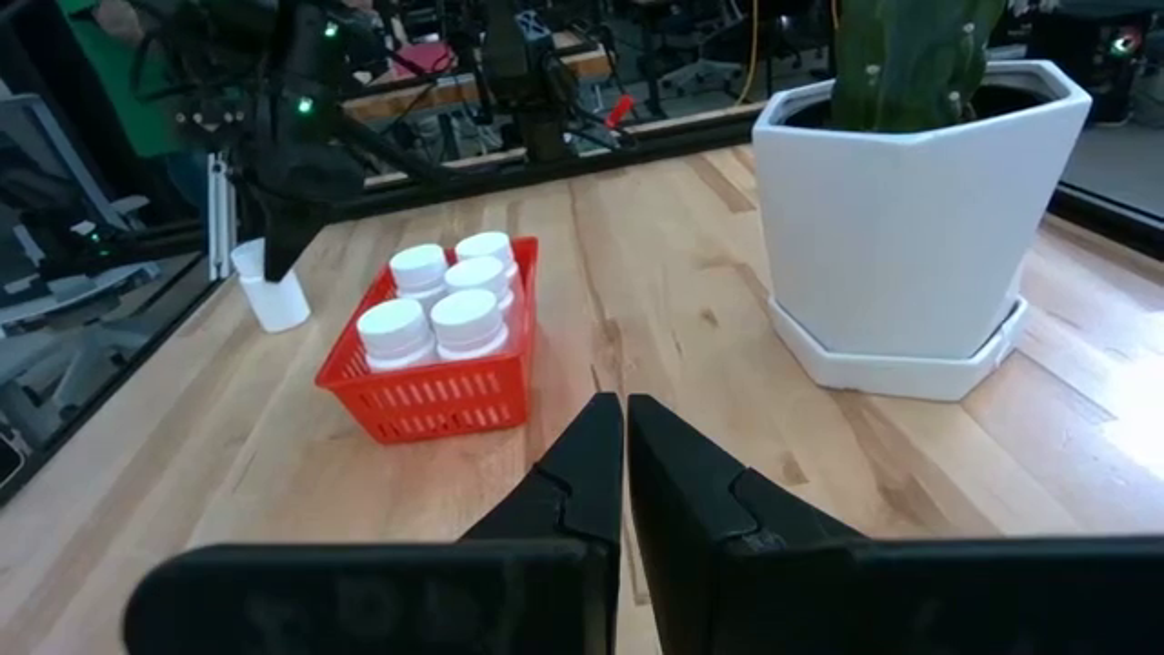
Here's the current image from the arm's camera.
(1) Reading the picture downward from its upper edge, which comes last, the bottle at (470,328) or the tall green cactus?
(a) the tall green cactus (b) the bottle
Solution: b
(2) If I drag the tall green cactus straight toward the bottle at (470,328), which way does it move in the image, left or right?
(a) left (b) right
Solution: a
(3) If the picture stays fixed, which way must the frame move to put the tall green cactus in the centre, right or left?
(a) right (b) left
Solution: a
